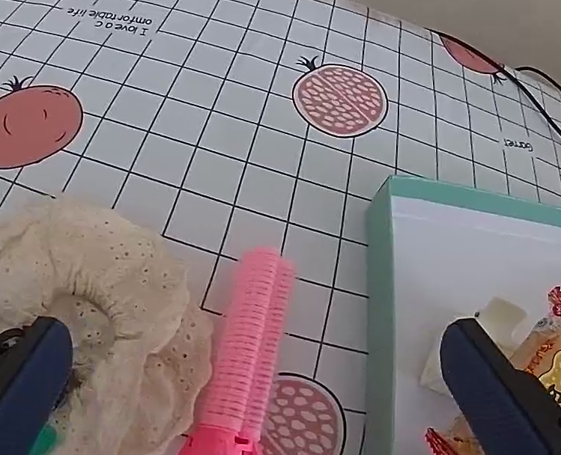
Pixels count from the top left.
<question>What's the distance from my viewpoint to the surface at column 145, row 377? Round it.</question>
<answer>Around 16 centimetres.</answer>
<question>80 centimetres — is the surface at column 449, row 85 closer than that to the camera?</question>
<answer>yes</answer>
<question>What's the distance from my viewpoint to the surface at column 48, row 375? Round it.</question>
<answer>Roughly 9 centimetres from the viewpoint.</answer>
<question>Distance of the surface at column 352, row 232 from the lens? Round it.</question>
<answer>The depth is 25 centimetres.</answer>
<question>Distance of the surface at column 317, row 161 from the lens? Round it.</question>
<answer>26 centimetres or so.</answer>
